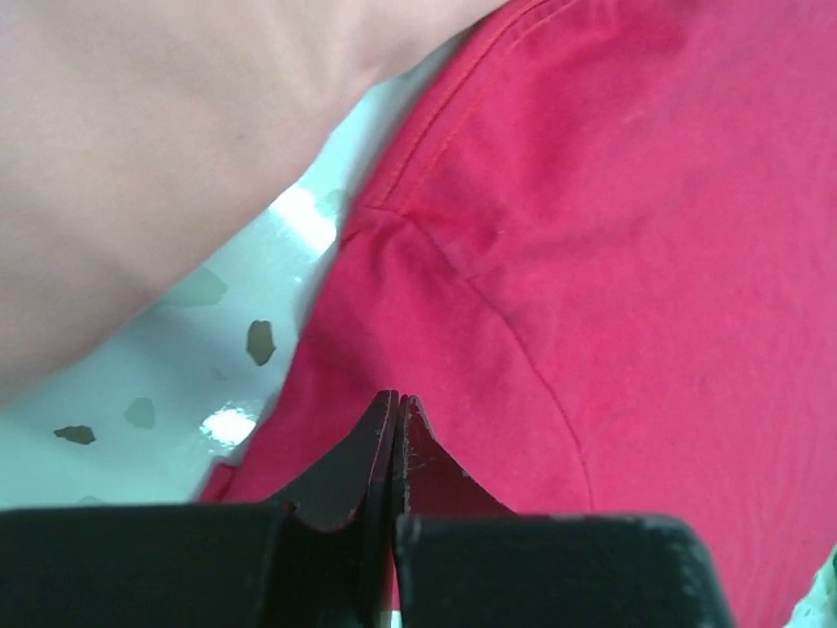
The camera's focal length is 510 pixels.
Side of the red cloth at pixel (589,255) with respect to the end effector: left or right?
Right
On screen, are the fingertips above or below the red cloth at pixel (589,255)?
Below
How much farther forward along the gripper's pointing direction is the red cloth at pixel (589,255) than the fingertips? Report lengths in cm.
8.0 centimeters
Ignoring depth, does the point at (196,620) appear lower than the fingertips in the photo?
Yes
